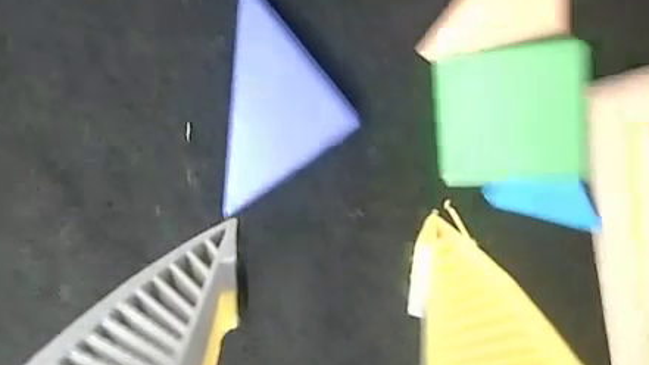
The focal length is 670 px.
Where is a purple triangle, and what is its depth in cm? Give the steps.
Position in the image: (274, 102)
Edges: (229, 96), (351, 105)
Size in pixels = √((351 − 229)² + (105 − 96)²) = 122 px
True size ≈ 3.3 cm
Distance = focal length × true size ÷ size in pixels = 670 × 3.3 ÷ 122 = 18.1 cm
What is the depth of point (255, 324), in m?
0.213
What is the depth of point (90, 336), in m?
0.093
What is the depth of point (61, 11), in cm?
16.9
